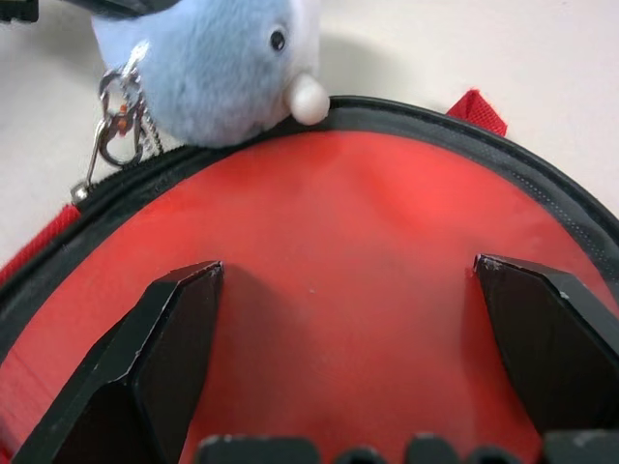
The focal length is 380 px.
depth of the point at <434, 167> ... 121mm
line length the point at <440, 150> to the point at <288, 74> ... 54mm
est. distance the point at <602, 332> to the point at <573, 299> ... 8mm
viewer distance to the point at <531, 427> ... 81mm
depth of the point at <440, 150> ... 125mm
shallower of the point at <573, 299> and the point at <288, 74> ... The point at <573, 299>
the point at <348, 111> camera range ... 129mm
